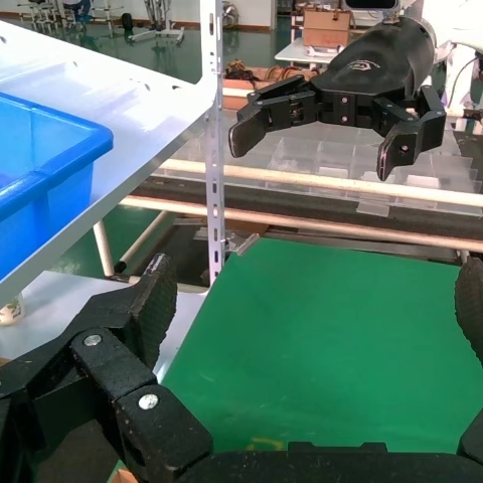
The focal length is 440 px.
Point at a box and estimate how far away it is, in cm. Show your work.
Location: (327, 22)
Edges: (304, 29), (349, 29)
Span in the image = 349 - 304 = 45 px
Real span ≈ 27.3 cm
Distance from the camera = focal length * real span / span in the image = 440 * 27.3 / 45 = 266.9 cm
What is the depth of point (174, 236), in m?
1.316
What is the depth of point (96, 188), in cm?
36.9
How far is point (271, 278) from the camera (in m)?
0.682
